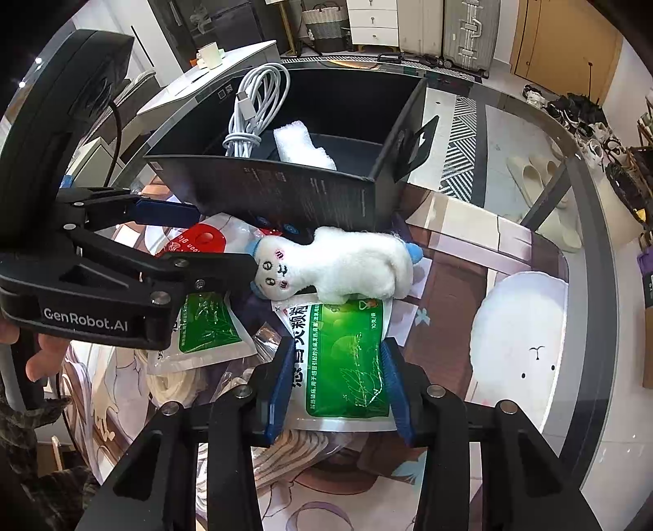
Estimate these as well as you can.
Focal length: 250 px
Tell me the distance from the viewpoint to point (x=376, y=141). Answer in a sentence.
It's roughly 0.184m from the lens.
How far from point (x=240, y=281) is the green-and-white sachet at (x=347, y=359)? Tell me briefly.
Estimated: 0.065m.
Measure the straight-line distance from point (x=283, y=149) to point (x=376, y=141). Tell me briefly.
~0.081m
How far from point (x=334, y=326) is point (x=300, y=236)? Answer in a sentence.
I get 0.059m.
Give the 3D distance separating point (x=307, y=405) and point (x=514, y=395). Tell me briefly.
Close to 0.117m.
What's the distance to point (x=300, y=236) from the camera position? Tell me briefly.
Maybe 0.148m.
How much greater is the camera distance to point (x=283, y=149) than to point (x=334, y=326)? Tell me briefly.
Roughly 0.028m farther from the camera.
